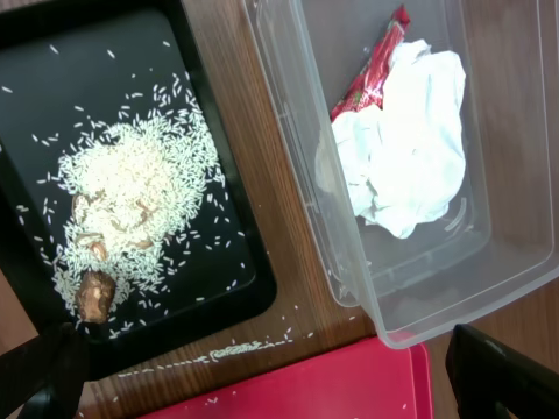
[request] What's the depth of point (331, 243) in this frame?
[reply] 366mm.
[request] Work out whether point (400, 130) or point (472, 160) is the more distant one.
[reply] My answer is point (472, 160).
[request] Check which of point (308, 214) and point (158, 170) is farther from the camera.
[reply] The farther one is point (308, 214).
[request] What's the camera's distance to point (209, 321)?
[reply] About 343mm from the camera.
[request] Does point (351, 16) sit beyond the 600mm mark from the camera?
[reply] Nope
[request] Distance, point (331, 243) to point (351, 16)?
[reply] Estimated: 201mm.
